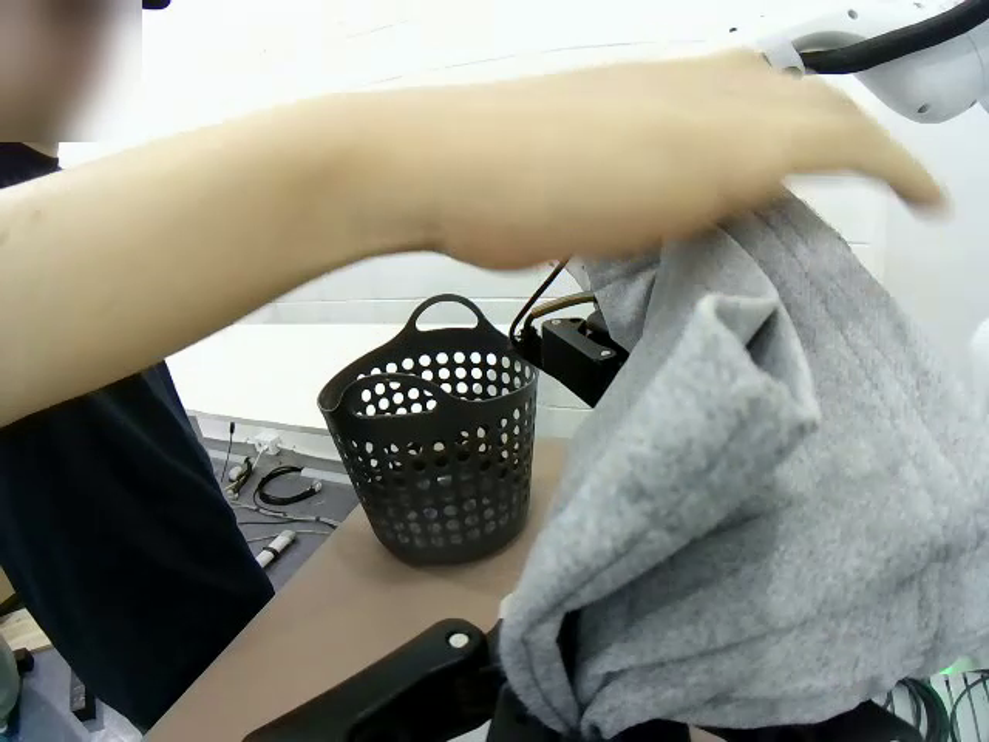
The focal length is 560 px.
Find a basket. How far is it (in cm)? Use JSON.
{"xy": [438, 458], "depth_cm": 52.2}
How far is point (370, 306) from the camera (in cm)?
198.2
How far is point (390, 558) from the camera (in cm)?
61.9
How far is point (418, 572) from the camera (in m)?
0.59
